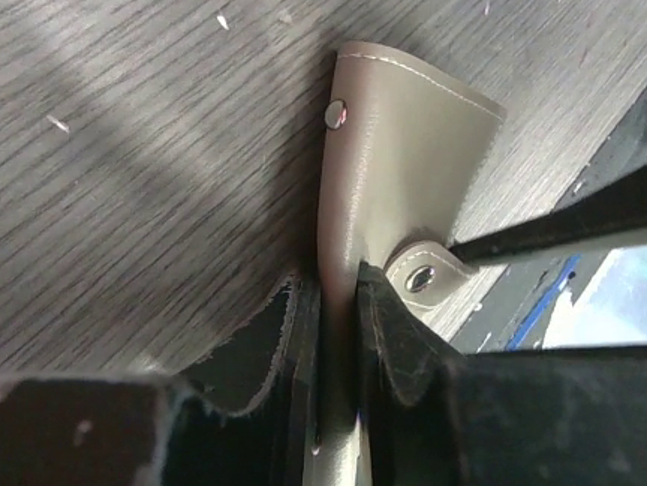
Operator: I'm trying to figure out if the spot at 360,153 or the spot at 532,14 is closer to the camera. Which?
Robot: The spot at 360,153, I think.
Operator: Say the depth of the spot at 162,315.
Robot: The camera is 127mm from the spot at 162,315.
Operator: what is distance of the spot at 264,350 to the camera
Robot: It's 89mm away.
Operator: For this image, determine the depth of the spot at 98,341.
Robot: Close to 117mm.
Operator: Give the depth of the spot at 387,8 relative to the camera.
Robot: Its depth is about 137mm.
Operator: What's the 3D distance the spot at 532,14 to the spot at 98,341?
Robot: Looks like 164mm.
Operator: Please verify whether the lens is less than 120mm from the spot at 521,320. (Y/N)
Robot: N.
